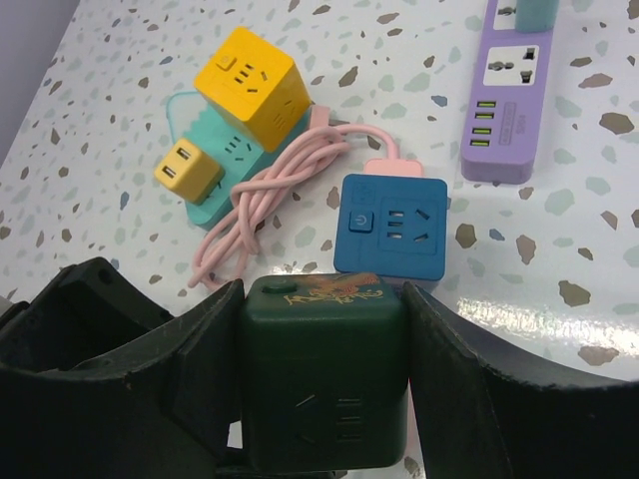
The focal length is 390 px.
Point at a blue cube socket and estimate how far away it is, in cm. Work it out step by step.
Location: (391, 224)
Edges: (338, 223), (446, 231)
Span in the image = √((446 - 338)² + (231 - 223)²) = 108 px
True span ≈ 5.9 cm
Distance = focal length · true span / span in the image = 390 · 5.9 / 108 = 21.3 cm
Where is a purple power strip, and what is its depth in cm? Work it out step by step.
Location: (497, 154)
Edges: (493, 181), (518, 33)
Span in the image = √((518 - 493)² + (181 - 33)²) = 150 px
True span ≈ 11.1 cm
Distance = focal length · true span / span in the image = 390 · 11.1 / 150 = 28.9 cm
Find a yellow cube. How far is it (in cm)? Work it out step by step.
Location: (252, 82)
Edges: (215, 54), (297, 120)
Span in the image = √((297 - 215)² + (120 - 54)²) = 105 px
True span ≈ 7.9 cm
Distance = focal length · true span / span in the image = 390 · 7.9 / 105 = 29.3 cm
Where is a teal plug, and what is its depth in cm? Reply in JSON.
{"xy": [535, 17], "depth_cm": 26.9}
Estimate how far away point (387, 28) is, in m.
0.369
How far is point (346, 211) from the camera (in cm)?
22.6
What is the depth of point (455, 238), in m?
0.288
